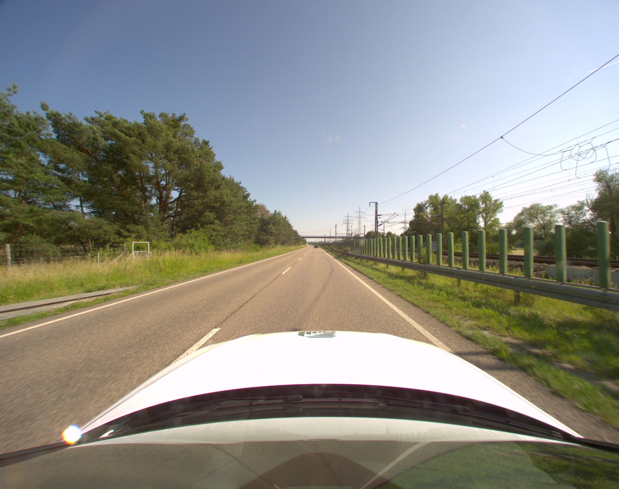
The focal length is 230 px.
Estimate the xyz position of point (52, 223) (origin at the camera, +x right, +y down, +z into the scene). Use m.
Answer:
(-19.23, -1.42, 17.06)

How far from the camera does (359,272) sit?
1280cm

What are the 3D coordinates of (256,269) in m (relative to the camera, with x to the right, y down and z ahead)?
(-3.76, 1.70, 15.26)

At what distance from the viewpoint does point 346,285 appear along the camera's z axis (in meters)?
8.59

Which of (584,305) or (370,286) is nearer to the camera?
(584,305)

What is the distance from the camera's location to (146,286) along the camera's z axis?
8.94m

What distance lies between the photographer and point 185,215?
1085 inches

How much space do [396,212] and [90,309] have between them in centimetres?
4941

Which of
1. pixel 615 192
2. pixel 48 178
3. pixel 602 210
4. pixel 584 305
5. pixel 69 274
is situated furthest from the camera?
pixel 602 210

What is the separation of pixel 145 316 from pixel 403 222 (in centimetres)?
4824

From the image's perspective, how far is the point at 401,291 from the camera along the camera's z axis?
7.29 metres

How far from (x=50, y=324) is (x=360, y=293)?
23.8 feet

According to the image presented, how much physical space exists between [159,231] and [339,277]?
19327mm

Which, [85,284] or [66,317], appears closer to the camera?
[66,317]

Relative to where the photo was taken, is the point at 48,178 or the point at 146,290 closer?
the point at 146,290

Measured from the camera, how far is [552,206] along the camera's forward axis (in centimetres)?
4405

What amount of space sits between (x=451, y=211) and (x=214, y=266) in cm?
6059

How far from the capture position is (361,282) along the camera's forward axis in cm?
918

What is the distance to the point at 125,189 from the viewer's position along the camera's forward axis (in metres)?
23.5

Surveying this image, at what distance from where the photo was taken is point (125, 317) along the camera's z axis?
16.7ft

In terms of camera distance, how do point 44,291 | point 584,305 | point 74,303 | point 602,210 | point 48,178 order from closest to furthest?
point 584,305
point 74,303
point 44,291
point 48,178
point 602,210

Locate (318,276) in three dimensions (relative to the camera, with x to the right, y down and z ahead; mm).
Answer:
(243, 1590, 11277)

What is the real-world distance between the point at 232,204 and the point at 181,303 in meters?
25.1
